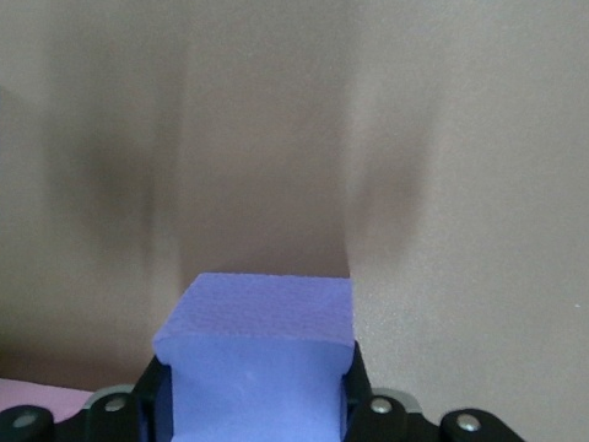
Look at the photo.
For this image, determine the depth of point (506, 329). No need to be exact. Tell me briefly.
From where the picture was taken, point (506, 329) is about 19 centimetres away.
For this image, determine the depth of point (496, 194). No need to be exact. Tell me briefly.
From where the picture was taken, point (496, 194) is about 18 centimetres away.
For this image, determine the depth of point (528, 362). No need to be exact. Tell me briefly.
From where the picture was taken, point (528, 362) is about 19 centimetres away.
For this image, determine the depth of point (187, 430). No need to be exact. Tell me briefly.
From where the picture was taken, point (187, 430) is about 14 centimetres away.
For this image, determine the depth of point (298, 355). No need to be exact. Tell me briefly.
From where the picture was taken, point (298, 355) is about 13 centimetres away.
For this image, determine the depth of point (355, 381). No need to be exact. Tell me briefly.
From where the picture was taken, point (355, 381) is about 13 centimetres away.
